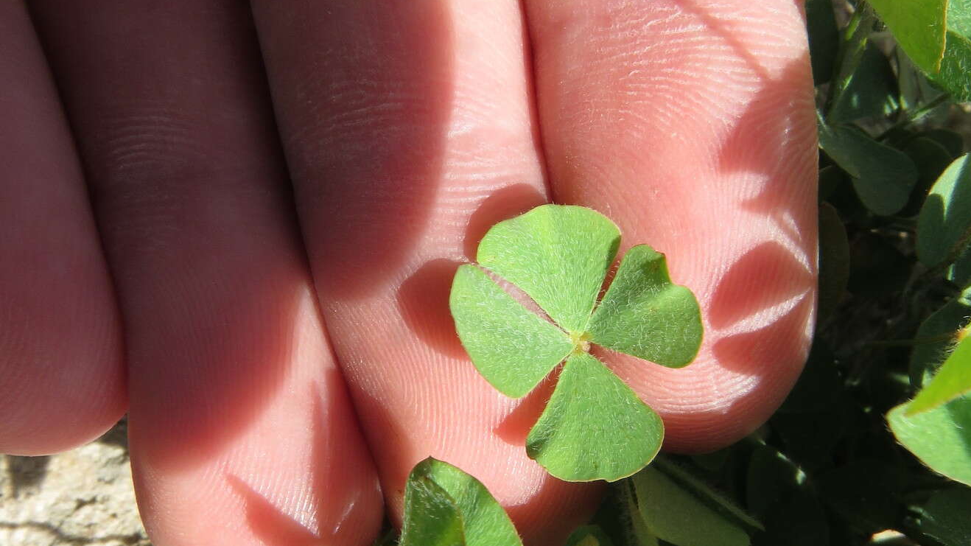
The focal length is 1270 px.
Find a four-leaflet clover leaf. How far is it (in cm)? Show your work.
Location: (572, 333)
Opposite edges: (524, 215), (636, 471)
Span in the image = sqrt((636 - 524)^2 + (471 - 215)^2) = 279 px
Actual span ≈ 2.0 cm
Distance = focal length * actual span / span in the image = 1270 * 2.0 / 279 = 9.1 cm
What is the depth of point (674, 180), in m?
0.10
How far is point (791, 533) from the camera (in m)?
0.10
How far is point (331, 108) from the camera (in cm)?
10.4
